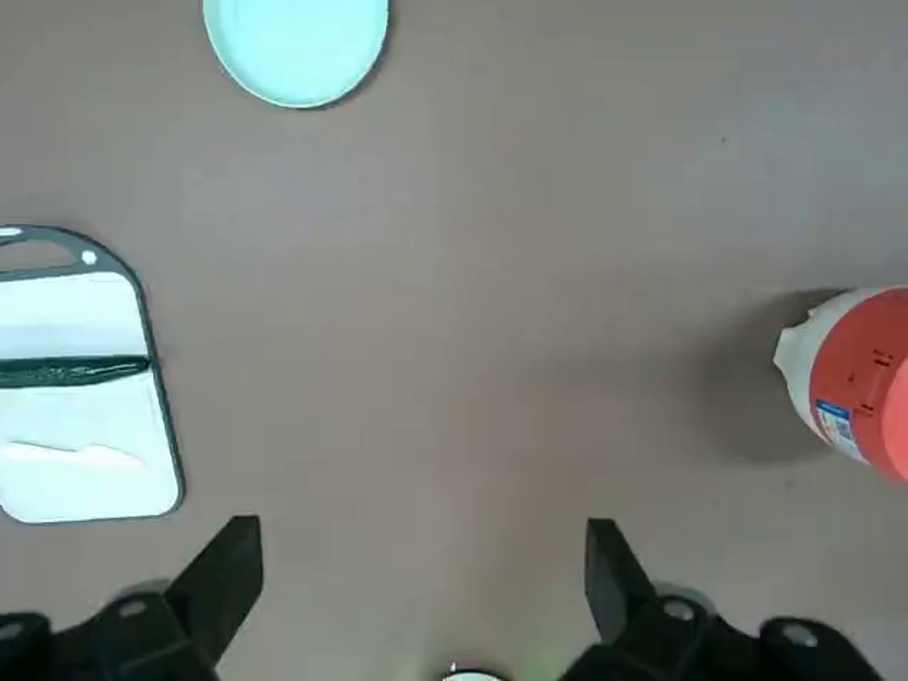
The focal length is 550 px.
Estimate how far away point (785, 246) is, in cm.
58.4
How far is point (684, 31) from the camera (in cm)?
54.6
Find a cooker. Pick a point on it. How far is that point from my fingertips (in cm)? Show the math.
Where the fingertips would meet: at (427, 527), depth ≈ 15.6 cm
Cooker: at (860, 396), depth ≈ 45.9 cm
Forward = object depth − fingertip depth = 45.9 − 15.6 = 30.3 cm
Right of the fingertips ≈ 34.9 cm
Down from the fingertips ≈ -1.0 cm
Total distance = √(forward² + right² + down²) = √(30.3² + 34.9² + (-1.0)²) = 46.2 cm
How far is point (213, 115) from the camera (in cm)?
58.9
